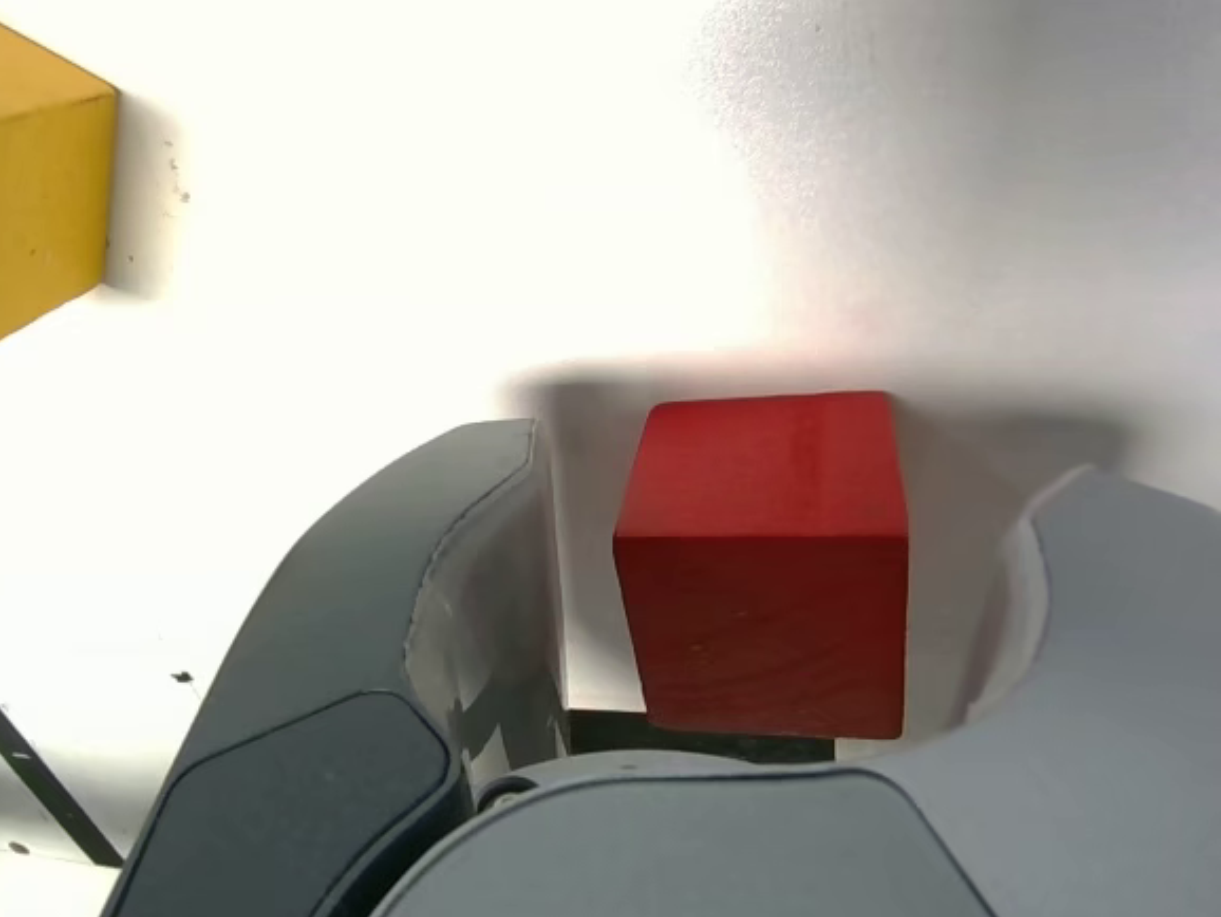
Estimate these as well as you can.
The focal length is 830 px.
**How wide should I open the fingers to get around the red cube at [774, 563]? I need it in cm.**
Approx. 4.0 cm.

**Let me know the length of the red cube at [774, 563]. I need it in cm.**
Approx. 5.5 cm.

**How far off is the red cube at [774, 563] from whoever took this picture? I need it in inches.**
Approx. 4.5 in.

